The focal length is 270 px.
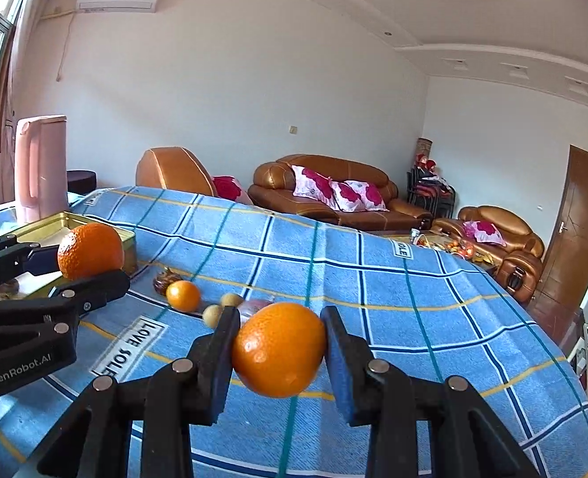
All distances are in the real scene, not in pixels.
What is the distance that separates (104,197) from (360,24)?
3.800 meters

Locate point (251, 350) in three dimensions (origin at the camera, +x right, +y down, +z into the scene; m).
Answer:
(-0.015, 0.039, 0.089)

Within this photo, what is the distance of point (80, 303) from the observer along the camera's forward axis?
0.346ft

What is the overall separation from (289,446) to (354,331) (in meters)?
0.170

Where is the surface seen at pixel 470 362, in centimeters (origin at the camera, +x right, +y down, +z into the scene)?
(20.7, 14.0, 24.3)

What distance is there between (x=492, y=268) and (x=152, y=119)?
10.447 ft

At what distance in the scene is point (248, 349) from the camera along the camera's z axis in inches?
3.54

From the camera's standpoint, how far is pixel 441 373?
240 mm

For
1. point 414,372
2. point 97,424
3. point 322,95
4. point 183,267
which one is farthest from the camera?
point 322,95

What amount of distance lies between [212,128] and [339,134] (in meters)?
1.580

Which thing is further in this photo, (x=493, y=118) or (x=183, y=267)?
(x=493, y=118)

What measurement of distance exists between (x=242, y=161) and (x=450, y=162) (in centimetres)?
317.9

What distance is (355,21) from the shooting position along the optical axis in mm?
2653

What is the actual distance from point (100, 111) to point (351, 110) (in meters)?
2.874

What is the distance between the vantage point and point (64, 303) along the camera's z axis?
93 millimetres

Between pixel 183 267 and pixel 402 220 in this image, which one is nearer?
pixel 183 267

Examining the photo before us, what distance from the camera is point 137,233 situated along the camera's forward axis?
413mm

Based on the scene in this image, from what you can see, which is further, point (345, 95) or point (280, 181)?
point (345, 95)

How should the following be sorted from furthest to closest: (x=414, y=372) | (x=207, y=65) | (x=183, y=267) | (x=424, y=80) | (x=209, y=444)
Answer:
(x=424, y=80) → (x=207, y=65) → (x=183, y=267) → (x=414, y=372) → (x=209, y=444)

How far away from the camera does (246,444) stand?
151mm

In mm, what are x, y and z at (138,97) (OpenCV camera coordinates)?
(-1396, -1311, 1944)

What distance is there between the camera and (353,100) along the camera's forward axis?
3.147 meters

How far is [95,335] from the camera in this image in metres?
0.204
